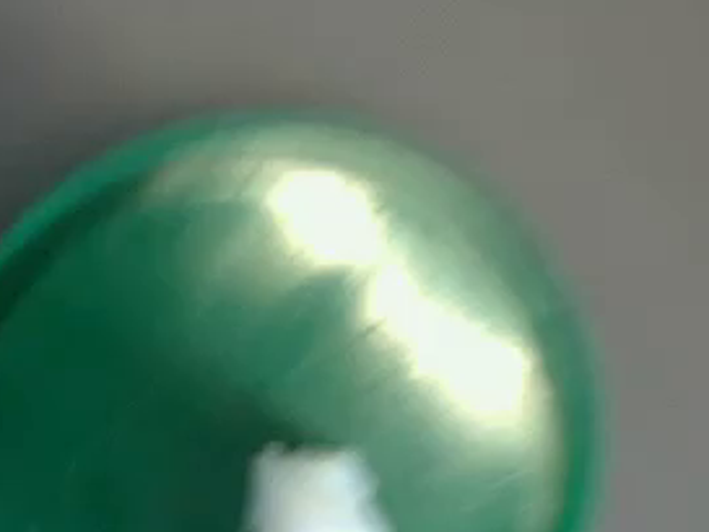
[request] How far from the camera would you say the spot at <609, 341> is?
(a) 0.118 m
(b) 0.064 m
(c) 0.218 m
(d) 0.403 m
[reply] (c) 0.218 m
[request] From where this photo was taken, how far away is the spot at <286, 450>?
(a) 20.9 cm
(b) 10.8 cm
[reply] (a) 20.9 cm
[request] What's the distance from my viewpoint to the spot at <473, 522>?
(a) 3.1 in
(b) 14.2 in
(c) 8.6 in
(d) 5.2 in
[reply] (c) 8.6 in
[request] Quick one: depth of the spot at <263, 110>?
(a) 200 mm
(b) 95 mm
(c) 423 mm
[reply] (a) 200 mm
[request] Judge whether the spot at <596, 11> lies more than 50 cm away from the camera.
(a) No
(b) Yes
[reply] (a) No
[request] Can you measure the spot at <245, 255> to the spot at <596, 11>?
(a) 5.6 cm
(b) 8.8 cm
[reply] (a) 5.6 cm
